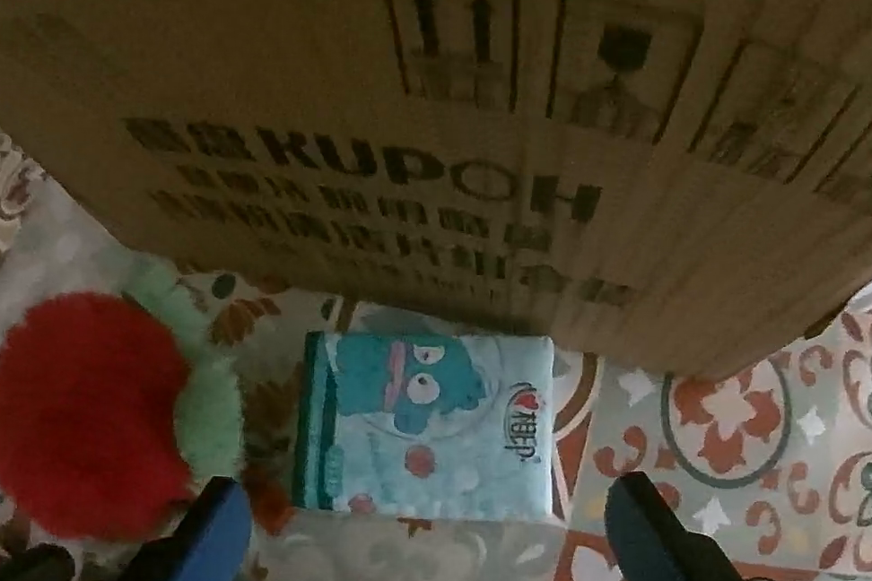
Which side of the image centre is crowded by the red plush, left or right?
left

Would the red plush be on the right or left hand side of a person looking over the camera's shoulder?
left

